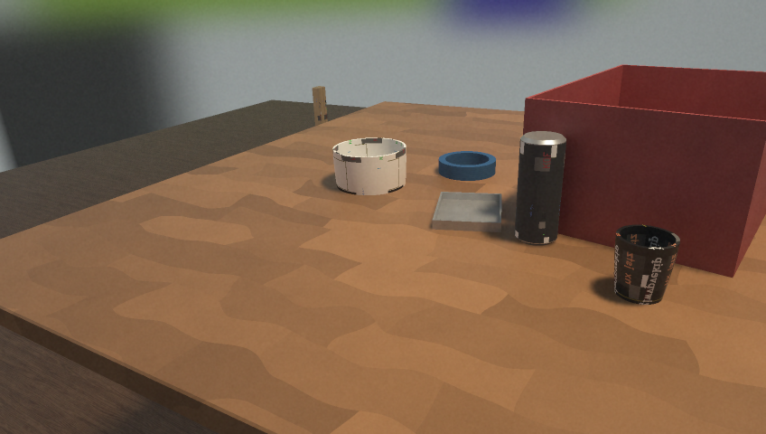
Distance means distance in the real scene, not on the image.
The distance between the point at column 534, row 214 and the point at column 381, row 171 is 0.28 m.
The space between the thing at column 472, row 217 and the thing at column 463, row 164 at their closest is 0.09 m.
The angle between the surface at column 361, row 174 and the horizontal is 88°.
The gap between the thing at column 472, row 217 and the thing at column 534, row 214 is 0.02 m.
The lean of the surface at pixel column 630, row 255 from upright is 3°.
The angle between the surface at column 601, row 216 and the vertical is 0°.
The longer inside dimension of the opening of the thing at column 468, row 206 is 0.11 m.
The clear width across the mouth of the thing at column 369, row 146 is 0.11 m.
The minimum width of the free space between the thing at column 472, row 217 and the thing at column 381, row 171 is 0.08 m.
